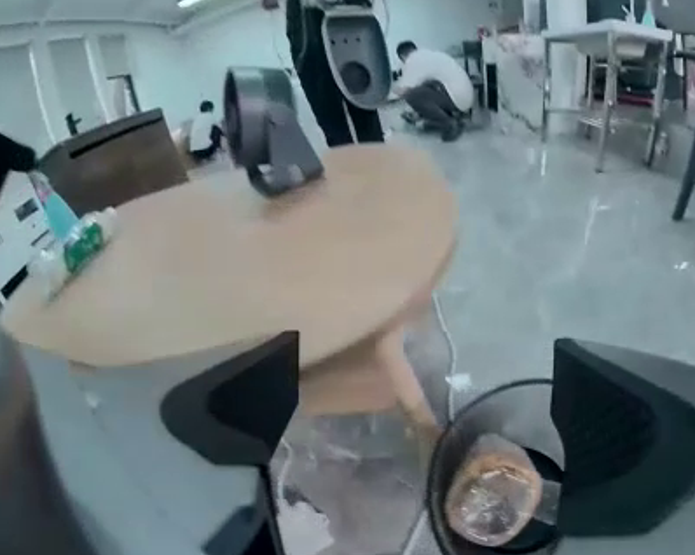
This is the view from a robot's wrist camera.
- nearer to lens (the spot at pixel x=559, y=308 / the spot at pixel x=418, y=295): the spot at pixel x=418, y=295
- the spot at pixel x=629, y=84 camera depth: 29.4 inches
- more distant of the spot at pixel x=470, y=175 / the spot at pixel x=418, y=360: the spot at pixel x=470, y=175
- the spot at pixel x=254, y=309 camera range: 8.1 inches
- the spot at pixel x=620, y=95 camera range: 33.0 inches
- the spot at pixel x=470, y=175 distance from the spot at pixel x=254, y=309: 54.6 inches
